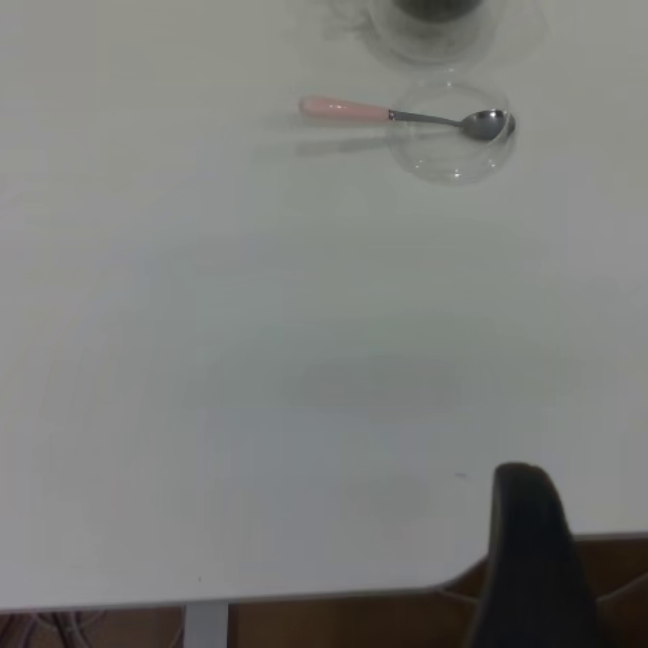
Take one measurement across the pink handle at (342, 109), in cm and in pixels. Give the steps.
Physical size ~ 6.3 cm
Endpoints: (299, 104), (388, 115)
Size in the image = sqrt((388 - 299)**2 + (115 - 104)**2) = 90 px
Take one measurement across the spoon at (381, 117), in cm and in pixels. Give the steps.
Physical size ~ 15.2 cm
Endpoints: (300, 111), (514, 127)
Size in the image = sqrt((514 - 300)**2 + (127 - 111)**2) = 215 px
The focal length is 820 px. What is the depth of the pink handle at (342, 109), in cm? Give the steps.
Distance = focal length * physical size / size in the image = 820 * 6.3 / 90 = 57.4 cm
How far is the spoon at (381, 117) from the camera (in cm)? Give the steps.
Distance = focal length * physical size / size in the image = 820 * 15.2 / 215 = 58.0 cm
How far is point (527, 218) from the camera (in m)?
0.553
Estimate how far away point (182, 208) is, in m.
0.560
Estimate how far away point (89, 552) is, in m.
0.463
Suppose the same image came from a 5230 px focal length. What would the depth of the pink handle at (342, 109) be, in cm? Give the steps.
Distance = focal length * physical size / size in the image = 5230 * 6.3 / 90 = 366.1 cm
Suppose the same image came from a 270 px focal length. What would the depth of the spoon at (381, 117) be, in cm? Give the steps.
Distance = focal length * physical size / size in the image = 270 * 15.2 / 215 = 19.1 cm
